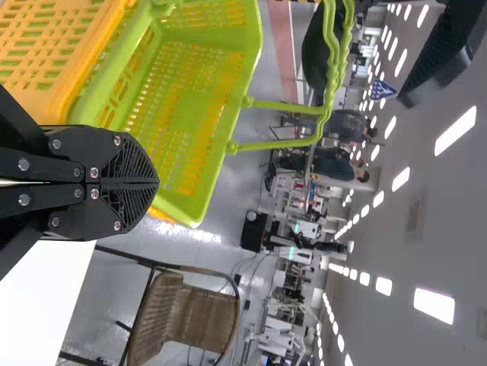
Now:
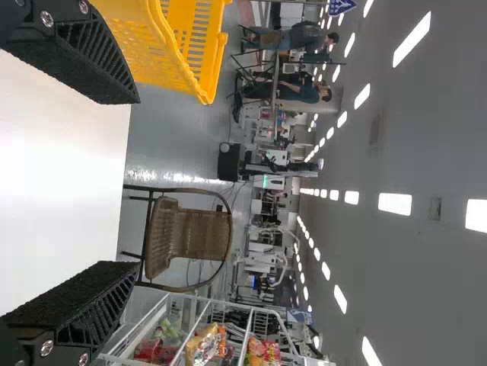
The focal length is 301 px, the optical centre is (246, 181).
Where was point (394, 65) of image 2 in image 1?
[436, 154]
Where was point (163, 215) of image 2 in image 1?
[162, 292]
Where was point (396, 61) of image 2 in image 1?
[438, 150]
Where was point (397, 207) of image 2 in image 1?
[437, 310]
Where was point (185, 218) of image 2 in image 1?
[188, 296]
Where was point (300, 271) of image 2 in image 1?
[321, 359]
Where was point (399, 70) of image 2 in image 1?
[441, 160]
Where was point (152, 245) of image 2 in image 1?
[142, 327]
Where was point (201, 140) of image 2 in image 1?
[227, 207]
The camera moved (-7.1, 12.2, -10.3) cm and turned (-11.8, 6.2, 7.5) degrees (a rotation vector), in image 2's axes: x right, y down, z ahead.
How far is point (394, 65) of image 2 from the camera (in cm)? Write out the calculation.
Match in image 1: (436, 154)
Lens distortion: small
Without the rotation = (436, 154) rotated by (11.8, -6.2, -7.5) degrees = (392, 70)
Parallax in y = 70 - 65 = 5 px, too small to triangulate
Estimated depth ~ 485.0 cm
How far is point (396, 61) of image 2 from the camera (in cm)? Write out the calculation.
Match in image 1: (438, 150)
Lens distortion: small
Without the rotation = (438, 150) rotated by (11.8, -6.2, -7.5) degrees = (394, 66)
Parallax in y = 66 - 61 = 5 px, too small to triangulate
Estimated depth ~ 474.6 cm
